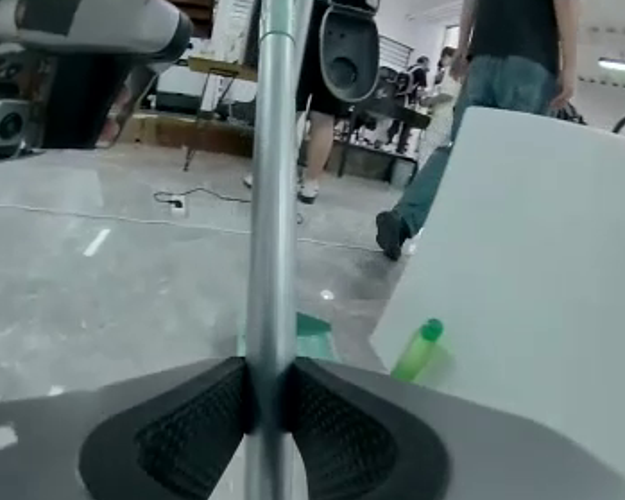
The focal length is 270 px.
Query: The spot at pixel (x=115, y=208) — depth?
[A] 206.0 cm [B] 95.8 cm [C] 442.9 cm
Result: [B] 95.8 cm
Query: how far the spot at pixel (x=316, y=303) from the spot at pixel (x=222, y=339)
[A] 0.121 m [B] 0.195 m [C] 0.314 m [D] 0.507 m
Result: [C] 0.314 m
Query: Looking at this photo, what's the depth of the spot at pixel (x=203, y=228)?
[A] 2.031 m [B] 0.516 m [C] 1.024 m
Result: [C] 1.024 m
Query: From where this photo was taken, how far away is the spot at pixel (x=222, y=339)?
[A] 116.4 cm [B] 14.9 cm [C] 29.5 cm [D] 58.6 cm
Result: [D] 58.6 cm
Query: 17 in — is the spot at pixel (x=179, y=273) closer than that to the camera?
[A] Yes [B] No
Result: [B] No
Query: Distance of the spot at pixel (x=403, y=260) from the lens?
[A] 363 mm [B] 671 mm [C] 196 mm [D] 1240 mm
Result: [D] 1240 mm
